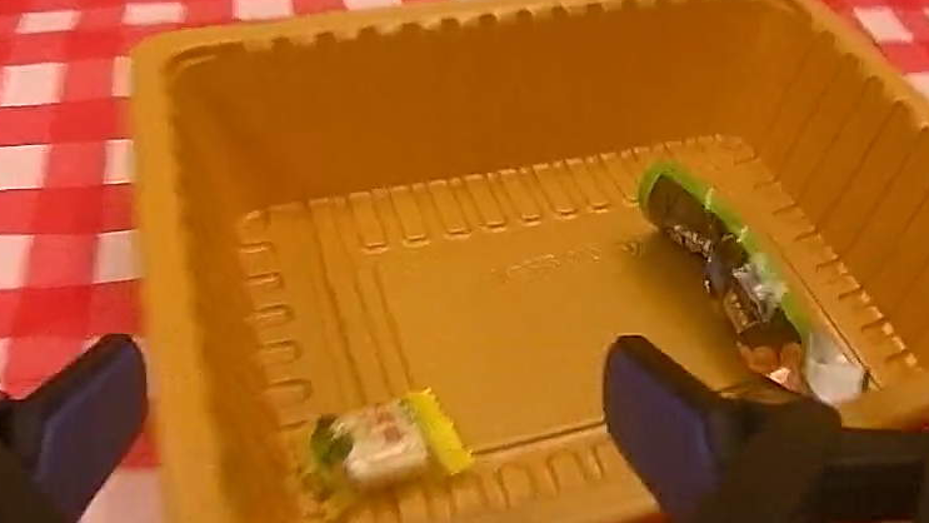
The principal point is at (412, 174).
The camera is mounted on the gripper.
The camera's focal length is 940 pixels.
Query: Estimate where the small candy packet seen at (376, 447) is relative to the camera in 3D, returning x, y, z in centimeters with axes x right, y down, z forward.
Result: [0.0, 9.0, 24.9]
